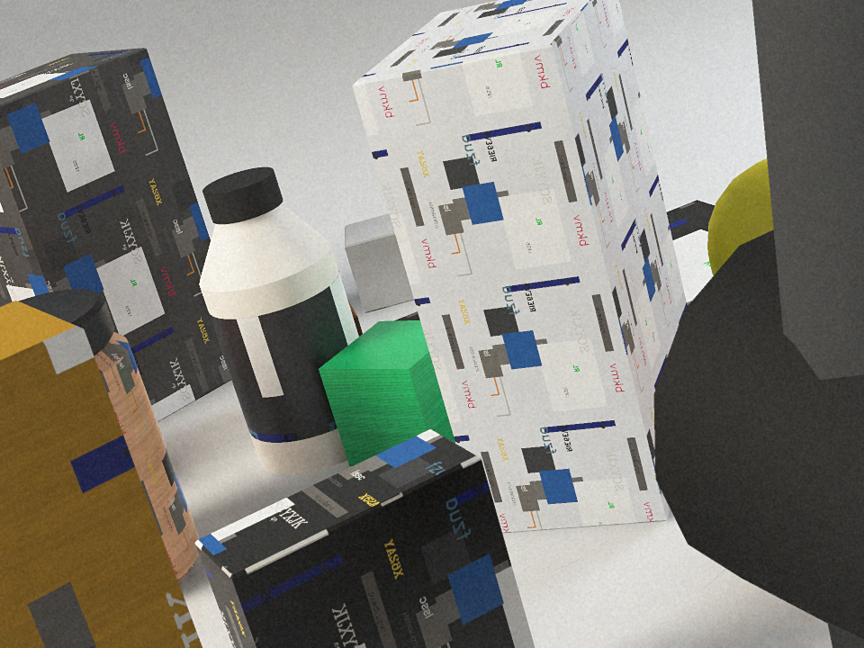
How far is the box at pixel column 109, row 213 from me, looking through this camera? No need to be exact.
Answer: 71 centimetres.
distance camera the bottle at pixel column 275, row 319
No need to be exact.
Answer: 61 centimetres.
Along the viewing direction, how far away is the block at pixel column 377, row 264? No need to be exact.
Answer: 79 centimetres.
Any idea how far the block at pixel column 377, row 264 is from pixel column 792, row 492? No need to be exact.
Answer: 53 centimetres.
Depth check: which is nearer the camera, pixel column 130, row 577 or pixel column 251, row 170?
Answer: Pixel column 130, row 577.
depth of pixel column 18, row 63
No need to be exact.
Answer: 215 centimetres.
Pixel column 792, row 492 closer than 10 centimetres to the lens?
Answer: No.
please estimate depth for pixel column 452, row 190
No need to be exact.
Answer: 50 centimetres.
